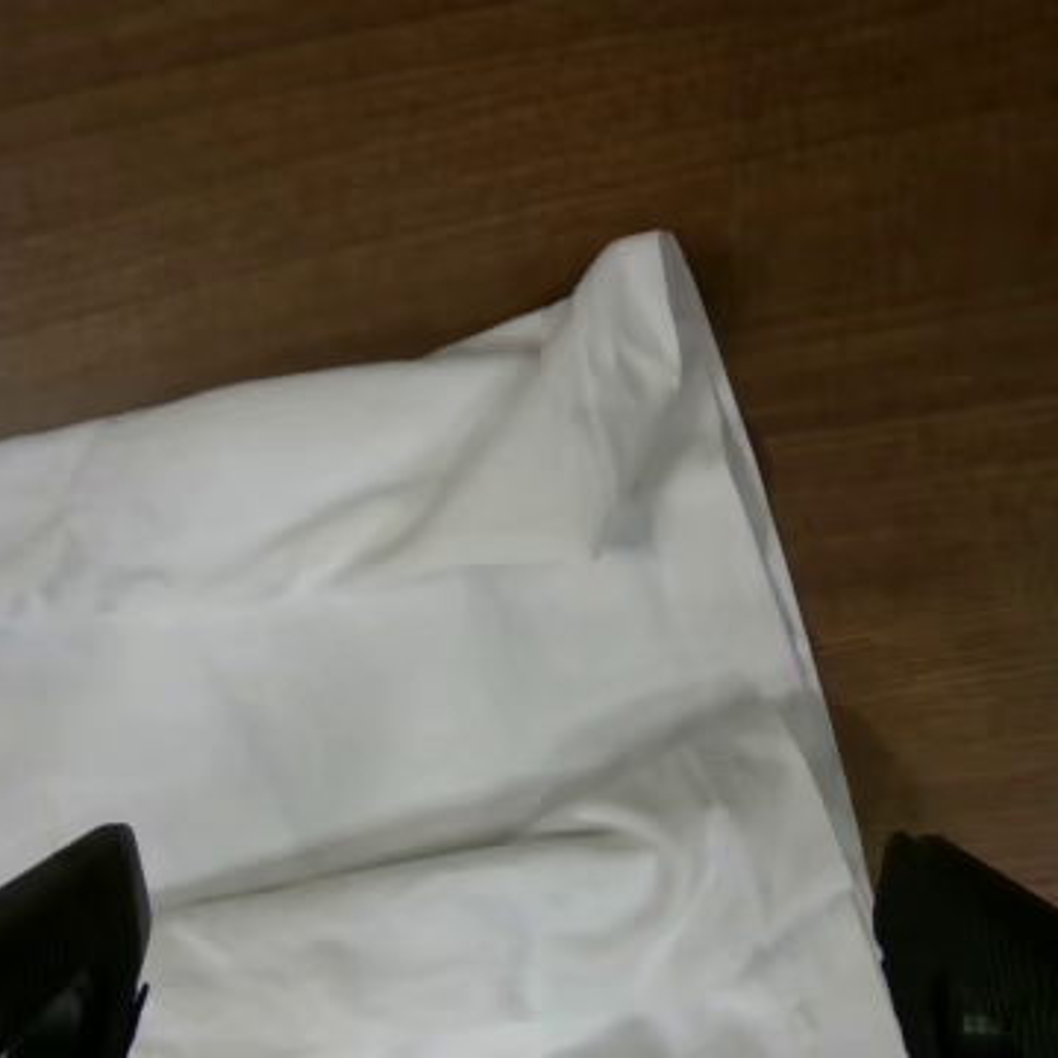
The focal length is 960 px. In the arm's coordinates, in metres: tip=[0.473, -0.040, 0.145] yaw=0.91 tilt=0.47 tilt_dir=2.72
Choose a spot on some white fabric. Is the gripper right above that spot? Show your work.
White fabric: at (348, 621)
Where the gripper would land: (606, 679)
Error right in the picture ≈ -0.069 m
Error up in the picture ≈ 0.014 m
Picture right, in the arm's axes = (cos(yaw), sin(yaw)) = (cos(0.91), sin(0.91)) = (0.614, 0.790)
Picture up, in the arm's axes = (-sin(yaw), cos(yaw)) = (-0.790, 0.614)
Move = error right · picture right + error up · picture up = -0.069 · (0.614, 0.790) + 0.014 · (-0.790, 0.614) = (-0.053, -0.046) m
Target = tip + move = (0.473, -0.040) + (-0.053, -0.046) = (0.420, -0.086) m
Length of the move = √((-0.053)² + (-0.046)²) = 0.070 m
Lined up (within 0.02 m)? 0.070 ≥ 0.02, so no
